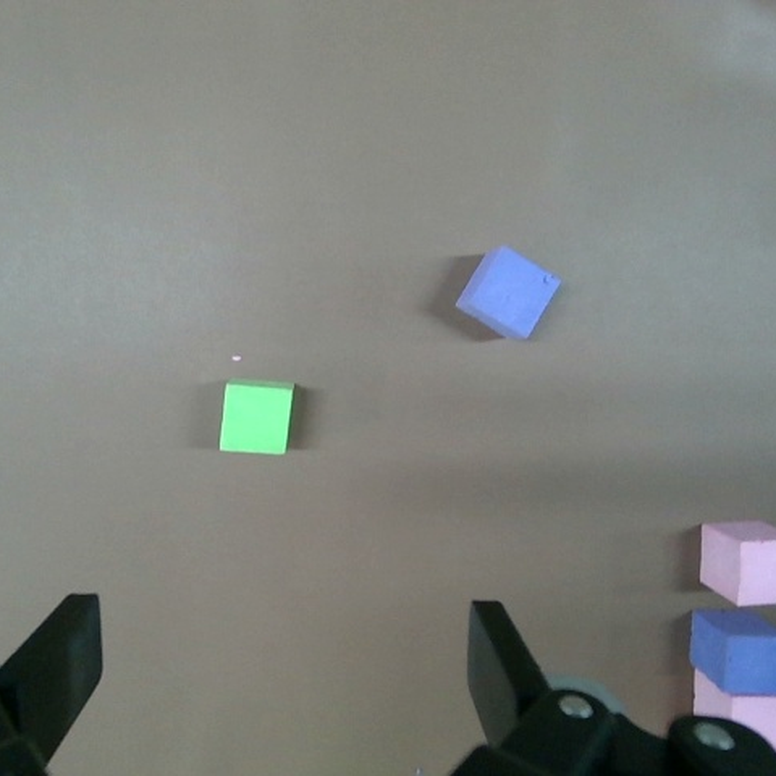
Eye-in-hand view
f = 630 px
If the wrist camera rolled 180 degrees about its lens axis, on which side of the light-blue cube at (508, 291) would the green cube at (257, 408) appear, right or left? right
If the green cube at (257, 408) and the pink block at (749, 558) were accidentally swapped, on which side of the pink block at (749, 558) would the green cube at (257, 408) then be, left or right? right
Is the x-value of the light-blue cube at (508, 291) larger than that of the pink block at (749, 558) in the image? no
